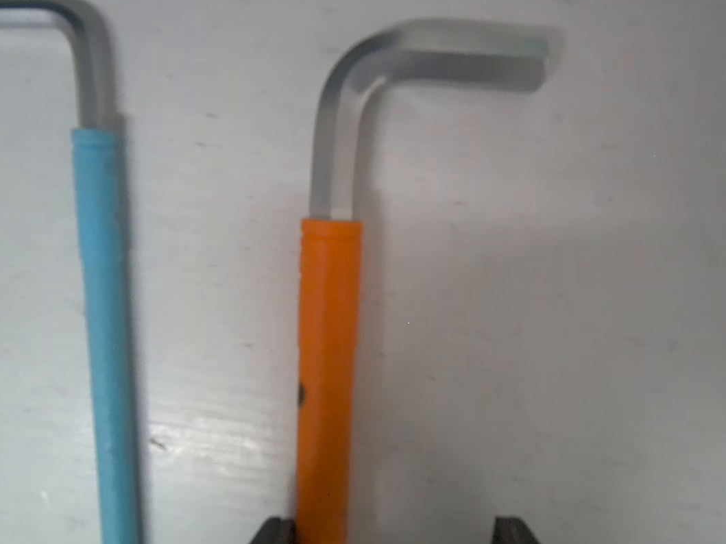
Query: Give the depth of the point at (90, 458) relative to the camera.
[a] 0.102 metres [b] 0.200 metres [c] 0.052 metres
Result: [a]
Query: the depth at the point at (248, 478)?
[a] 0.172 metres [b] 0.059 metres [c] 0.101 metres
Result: [c]
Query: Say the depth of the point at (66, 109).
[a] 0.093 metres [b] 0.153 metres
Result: [a]
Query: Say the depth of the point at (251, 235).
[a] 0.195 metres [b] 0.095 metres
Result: [b]
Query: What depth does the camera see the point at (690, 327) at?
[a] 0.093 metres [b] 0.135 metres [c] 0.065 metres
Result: [a]
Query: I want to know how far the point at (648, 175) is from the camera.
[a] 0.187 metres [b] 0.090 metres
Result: [b]
